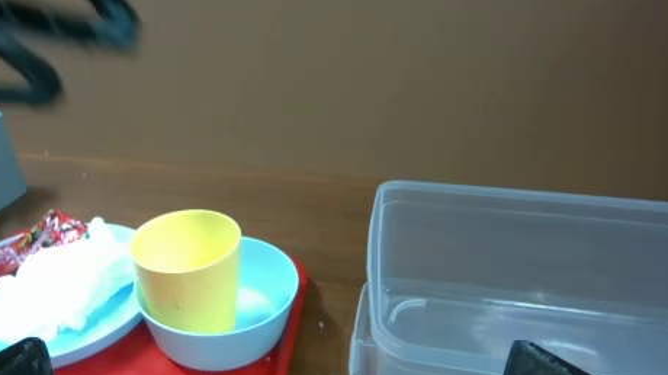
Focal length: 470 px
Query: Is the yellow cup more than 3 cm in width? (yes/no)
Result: Yes
